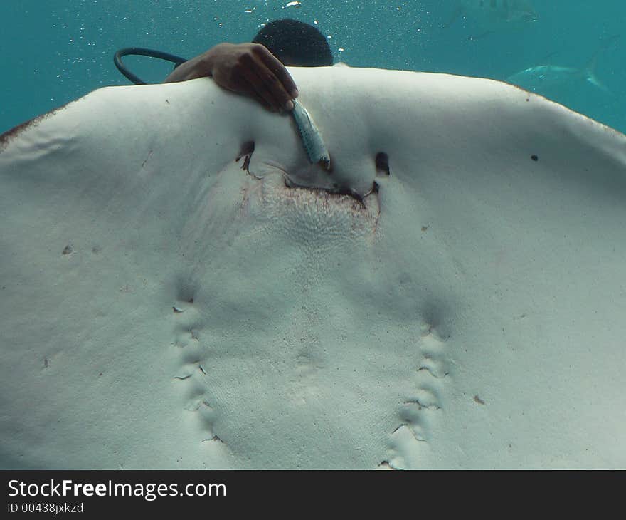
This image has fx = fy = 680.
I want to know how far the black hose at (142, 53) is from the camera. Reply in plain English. From the viewpoint of this photo, the black hose at (142, 53) is 137 cm away.
